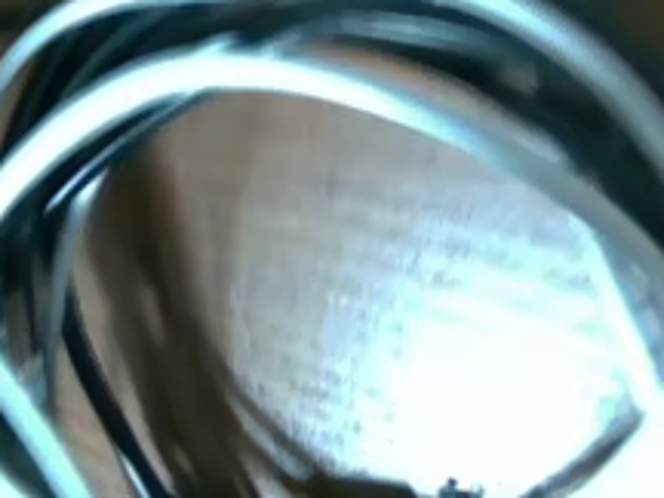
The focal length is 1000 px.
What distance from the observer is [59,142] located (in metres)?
0.146

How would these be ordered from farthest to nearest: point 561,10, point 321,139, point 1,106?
point 1,106, point 321,139, point 561,10

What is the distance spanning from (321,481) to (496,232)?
5.4cm

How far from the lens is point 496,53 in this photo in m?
0.128

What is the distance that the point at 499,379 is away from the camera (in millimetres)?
148

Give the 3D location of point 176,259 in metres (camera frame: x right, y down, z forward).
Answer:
(-0.027, 0.002, 0.169)

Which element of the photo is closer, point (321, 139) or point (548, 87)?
point (548, 87)

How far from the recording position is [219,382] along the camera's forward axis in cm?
17.2

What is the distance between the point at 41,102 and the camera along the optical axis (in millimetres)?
156

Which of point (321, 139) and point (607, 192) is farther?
point (321, 139)

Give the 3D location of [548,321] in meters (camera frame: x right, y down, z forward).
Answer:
(0.030, 0.010, 0.143)

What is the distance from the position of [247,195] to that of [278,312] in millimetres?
20

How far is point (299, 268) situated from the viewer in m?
0.159

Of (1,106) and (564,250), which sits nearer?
(564,250)

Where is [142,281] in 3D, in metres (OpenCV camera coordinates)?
(-0.033, 0.006, 0.173)

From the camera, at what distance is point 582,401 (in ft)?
0.471

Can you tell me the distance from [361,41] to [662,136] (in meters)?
0.041

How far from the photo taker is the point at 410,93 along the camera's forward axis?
0.129 metres

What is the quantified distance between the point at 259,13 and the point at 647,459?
0.081 meters

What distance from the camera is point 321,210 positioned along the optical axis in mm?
155

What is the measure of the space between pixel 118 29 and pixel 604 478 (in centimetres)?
9.6

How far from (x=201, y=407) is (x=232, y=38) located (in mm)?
69

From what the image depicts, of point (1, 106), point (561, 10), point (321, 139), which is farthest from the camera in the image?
point (1, 106)
